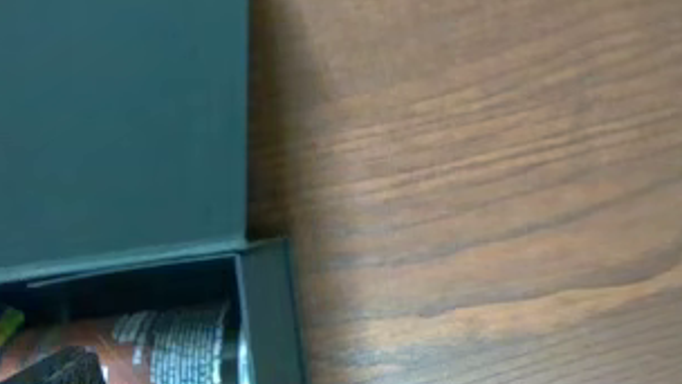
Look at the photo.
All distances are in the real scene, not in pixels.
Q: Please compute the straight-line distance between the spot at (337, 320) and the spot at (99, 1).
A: That's roughly 17.8 cm.
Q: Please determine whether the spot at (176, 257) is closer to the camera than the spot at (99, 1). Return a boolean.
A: true
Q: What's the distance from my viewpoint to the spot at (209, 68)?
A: About 30.6 cm.
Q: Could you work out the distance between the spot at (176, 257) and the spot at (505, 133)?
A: About 15.9 cm.
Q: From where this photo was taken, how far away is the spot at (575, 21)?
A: Roughly 33.5 cm.
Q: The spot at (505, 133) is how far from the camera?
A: Approximately 33.8 cm.
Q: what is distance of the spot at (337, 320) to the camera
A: Somewhere near 34.8 cm.
